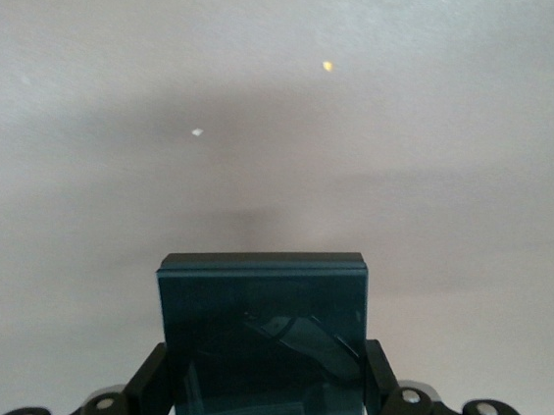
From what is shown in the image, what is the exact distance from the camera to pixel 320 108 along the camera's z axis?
0.214 meters

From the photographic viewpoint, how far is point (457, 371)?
0.274 metres

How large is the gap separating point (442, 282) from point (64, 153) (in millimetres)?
252

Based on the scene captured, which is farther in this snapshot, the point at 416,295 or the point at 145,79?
the point at 416,295

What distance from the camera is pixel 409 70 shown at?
0.204 meters

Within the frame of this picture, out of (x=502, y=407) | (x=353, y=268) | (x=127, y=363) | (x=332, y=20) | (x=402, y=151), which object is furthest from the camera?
(x=127, y=363)

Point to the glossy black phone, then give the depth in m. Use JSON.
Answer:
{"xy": [262, 332], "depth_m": 0.128}

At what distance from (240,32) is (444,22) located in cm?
10.7

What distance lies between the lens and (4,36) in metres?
0.209

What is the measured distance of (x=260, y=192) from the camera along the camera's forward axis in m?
0.233

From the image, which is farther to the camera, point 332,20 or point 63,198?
point 63,198

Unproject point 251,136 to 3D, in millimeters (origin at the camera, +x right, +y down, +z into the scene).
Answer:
(-14, -41, 221)

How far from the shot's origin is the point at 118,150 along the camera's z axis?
0.228 metres

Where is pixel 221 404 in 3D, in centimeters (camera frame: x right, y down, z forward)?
(-2.0, 7.0, 13.4)

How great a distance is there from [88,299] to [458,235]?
9.95 inches

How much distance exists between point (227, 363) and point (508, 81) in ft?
0.666

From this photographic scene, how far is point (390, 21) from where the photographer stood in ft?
0.644

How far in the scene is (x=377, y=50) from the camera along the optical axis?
0.661 feet
